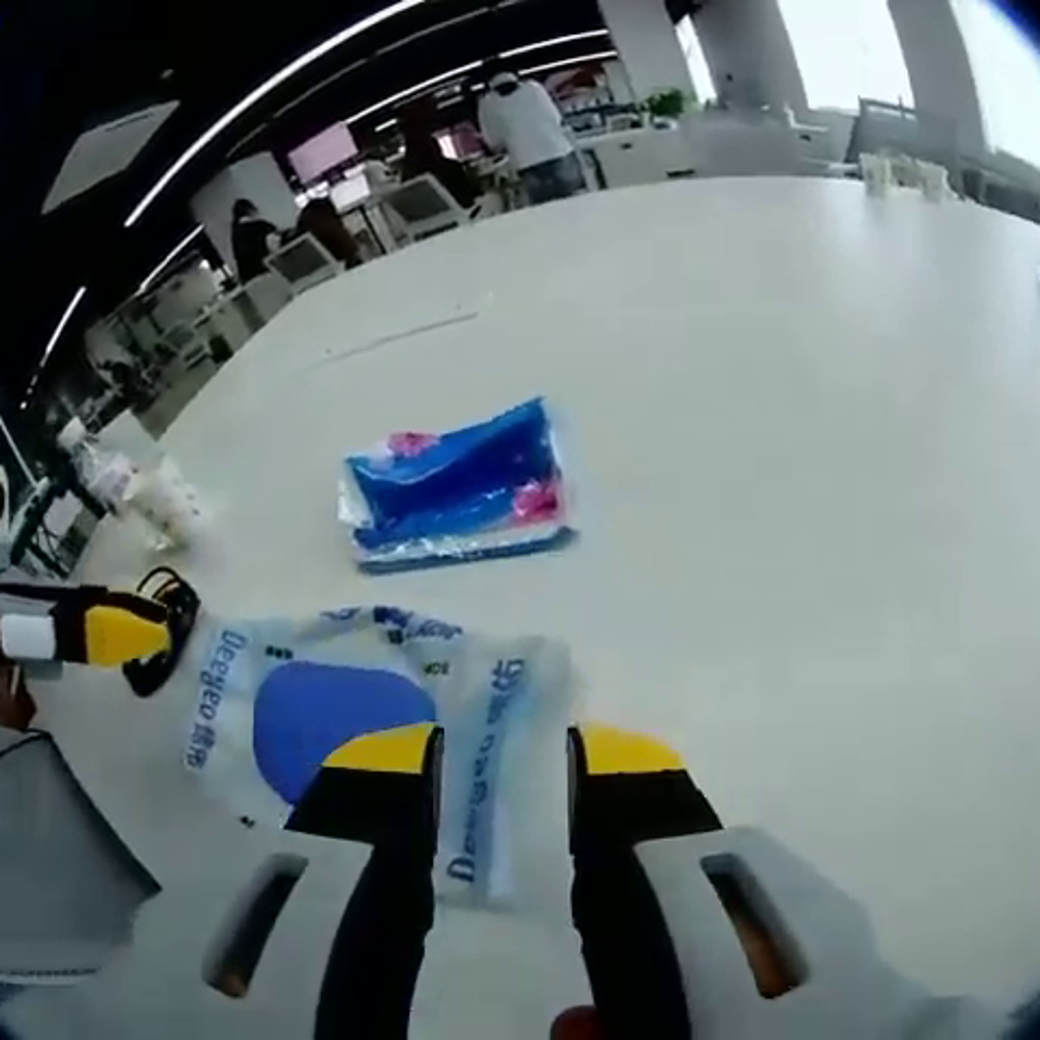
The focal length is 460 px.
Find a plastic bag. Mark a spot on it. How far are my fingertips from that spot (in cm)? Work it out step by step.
Where the fingertips would meet: pixel (538, 713), depth ≈ 12.8 cm
Plastic bag: pixel (475, 492), depth ≈ 25.9 cm
Ahead = object depth - fingertip depth = 25.9 - 12.8 = 13.1 cm
Right of the fingertips ≈ -2.5 cm
Down from the fingertips ≈ -7.5 cm
Total distance = √(ahead² + right² + down²) = √(13.1² + (-2.5)² + (-7.5)²) = 15.3 cm
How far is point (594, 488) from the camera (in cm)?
23.9
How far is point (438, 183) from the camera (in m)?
1.99
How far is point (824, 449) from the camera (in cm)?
19.7
